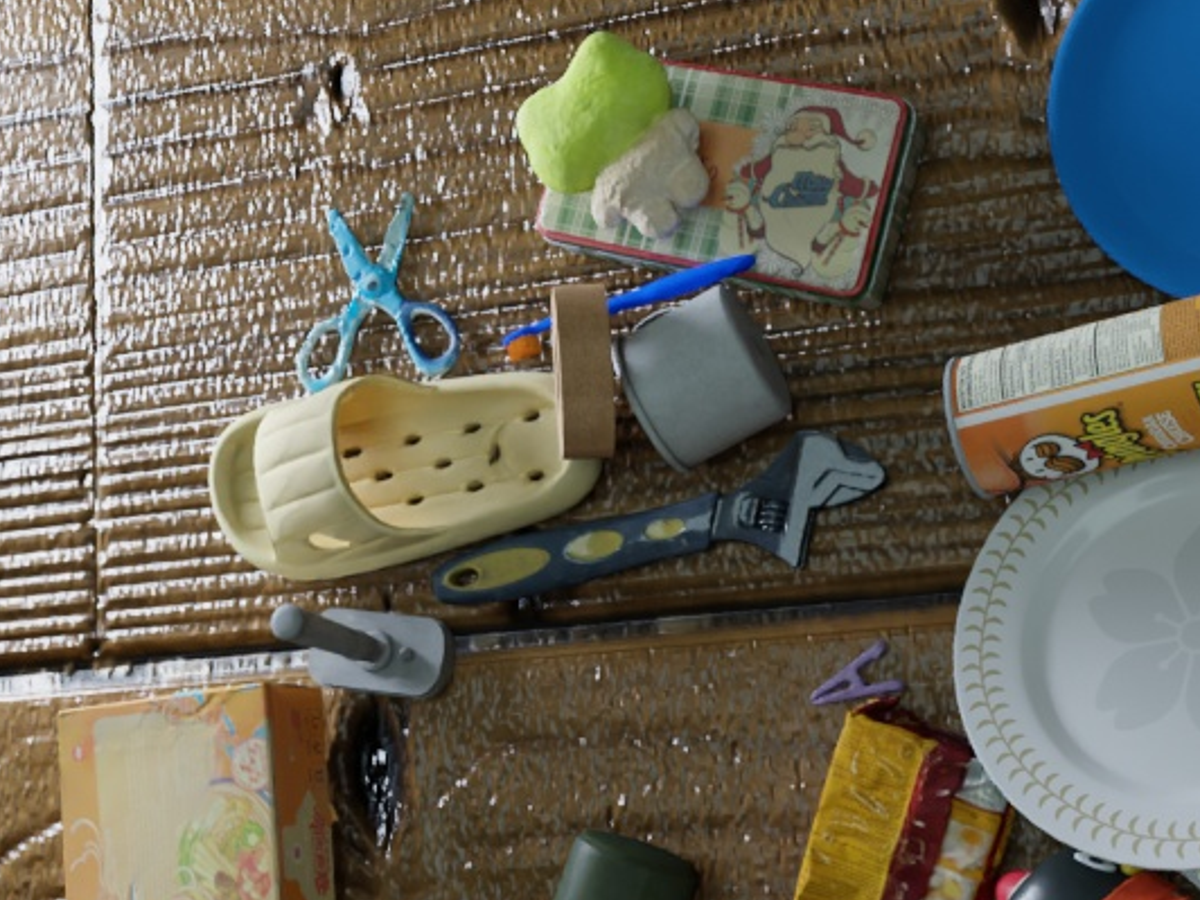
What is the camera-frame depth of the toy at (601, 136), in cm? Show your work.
Opposite edges: (531, 96), (672, 234)
Real size across the line of sight ≈ 10.8 cm
Size in the image = √((672 − 531)² + (234 − 96)²) = 197 px
Focal length ≈ 2070 px
Distance = focal length × real size ÷ size in the image = 2070 × 10.8 ÷ 197 = 113.5 cm
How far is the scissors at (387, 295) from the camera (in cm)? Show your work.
Opposite edges: (329, 207), (328, 385)
Real size across the line of sight ≈ 10.7 cm
Size in the image = √((329 − 328)² + (385 − 207)²) = 178 px
Distance = focal length × real size ÷ size in the image = 2070 × 10.7 ÷ 178 = 124.4 cm
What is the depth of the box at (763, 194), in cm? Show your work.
Opposite edges: (543, 189), (889, 255)
Real size across the line of sight ≈ 19.5 cm
Size in the image = √((889 − 543)² + (255 − 189)²) = 352 px
Distance = focal length × real size ÷ size in the image = 2070 × 19.5 ÷ 352 = 114.7 cm
